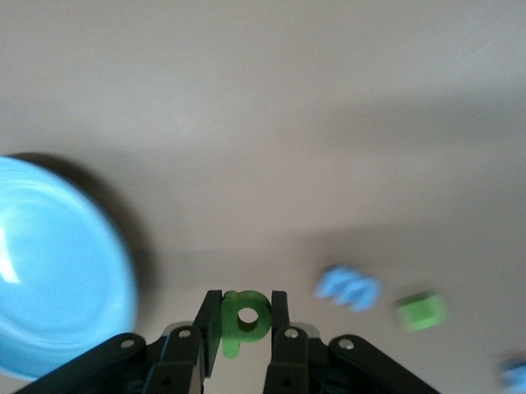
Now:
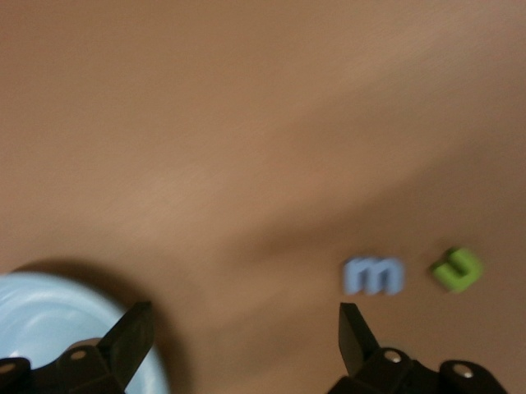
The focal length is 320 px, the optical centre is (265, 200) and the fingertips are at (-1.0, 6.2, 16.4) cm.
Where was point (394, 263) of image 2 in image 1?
[374, 284]
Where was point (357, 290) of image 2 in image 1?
[326, 295]
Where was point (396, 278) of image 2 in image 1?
[367, 298]
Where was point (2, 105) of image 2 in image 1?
out of view
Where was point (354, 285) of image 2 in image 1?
[326, 291]
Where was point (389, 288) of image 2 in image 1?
[355, 304]
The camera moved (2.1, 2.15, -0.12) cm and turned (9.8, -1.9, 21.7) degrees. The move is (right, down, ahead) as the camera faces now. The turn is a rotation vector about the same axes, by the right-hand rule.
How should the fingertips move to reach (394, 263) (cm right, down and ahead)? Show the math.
Match in image 1: (374, 284)
Lens distortion: small
Without the rotation = (374, 284) rotated by (-9.8, 1.9, -21.7) degrees = (427, 293)
Shift in x = 427 − 394 = 33 px
Pixels from centre = 427 − 265 = 162 px
Depth = (focal length × move right − pixels from centre × move ahead) / shift = (320 × 2.1 − 162 × (-0.12)) / 33 = (672 − (-19.44)) / 33 = 691.44 / 33 = 21.0 cm
Right of the camera = (x − centre x) × depth / focal length = (394 − 265) × 21.0 / 320 = 8.5 cm
Down from the camera = (y − centre y) × depth / focal length = (263 − 200) × 21.0 / 320 = 4.1 cm
Offset = (right, down, depth) − fingertips = (8.5, 4.1, 21.0) − (-1.0, 6.2, 16.4) = (9.5, -2.1, 4.6) cm
Would closing now pinch that exact spot? no
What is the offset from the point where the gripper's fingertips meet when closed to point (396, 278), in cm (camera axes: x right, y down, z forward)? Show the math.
Match in image 1: (367, 298)
Lens distortion: small
Without the rotation = (367, 298) rotated by (-9.8, 1.9, -21.7) degrees = (427, 311)
Shift in y = 311 − 278 = 33 px
Pixels from centre = 311 − 200 = 111 px
Depth = (focal length × move down − pixels from centre × move ahead) / shift = (320 × 2.15 − 111 × (-0.12)) / 33 = (688 − (-13.32)) / 33 = 701.32 / 33 = 21.3 cm
Right of the camera = (x − centre x) × depth / focal length = (396 − 265) × 21.3 / 320 = 8.7 cm
Down from the camera = (y − centre y) × depth / focal length = (278 − 200) × 21.3 / 320 = 5.2 cm
Offset = (right, down, depth) − fingertips = (8.7, 5.2, 21.3) − (-1.0, 6.2, 16.4) = (9.7, -1.0, 4.9) cm
Would closing now pinch that exact spot? no
